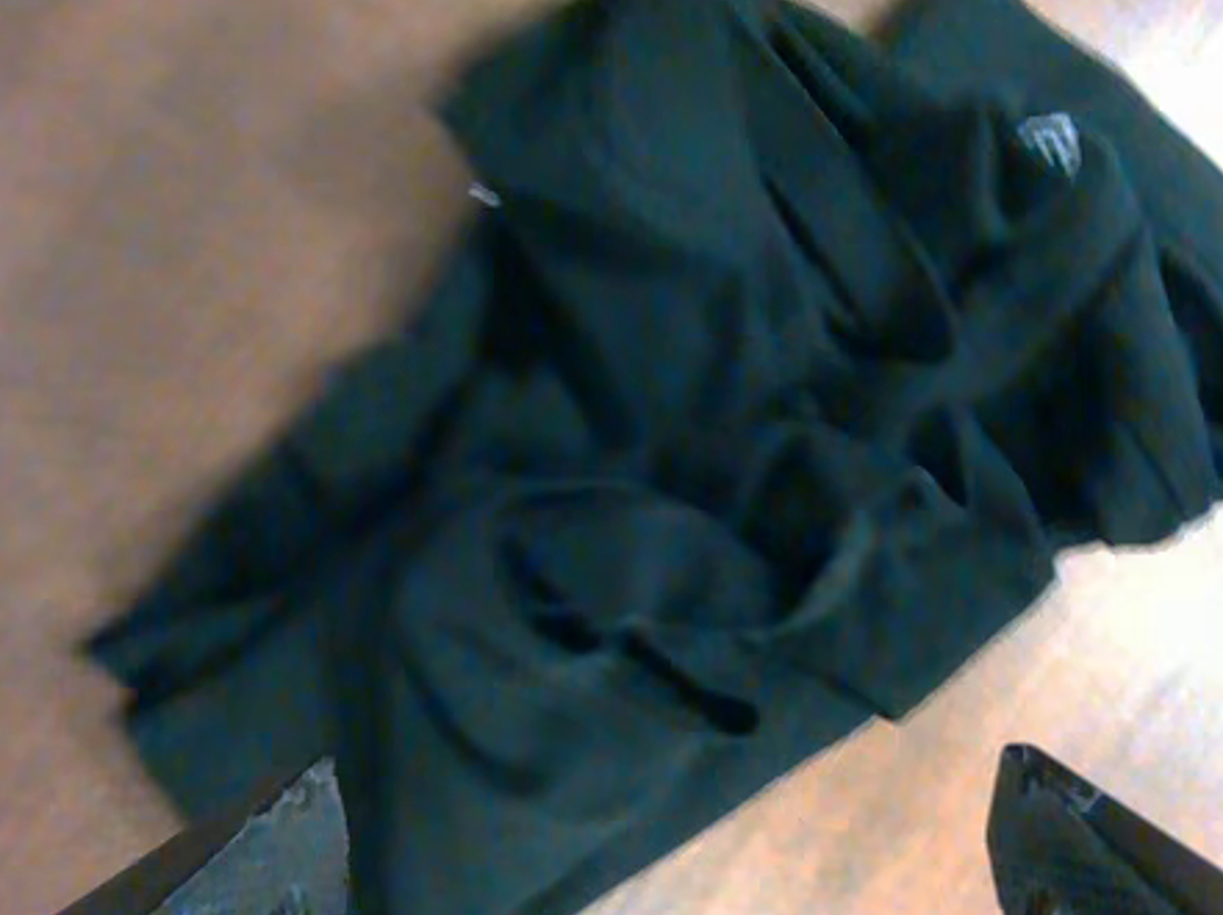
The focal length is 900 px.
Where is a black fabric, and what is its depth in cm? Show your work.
Position in the image: (847, 347)
Edges: (137, 740), (1138, 97)
Apparent size = sqrt((1138 - 137)**2 + (740 - 97)**2) = 1190 px
Physical size ~ 35.9 cm
Depth = focal length * physical size / apparent size = 900 * 35.9 / 1190 = 27.2 cm
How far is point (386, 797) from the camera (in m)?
0.233
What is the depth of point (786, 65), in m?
0.258
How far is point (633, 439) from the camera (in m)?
0.250
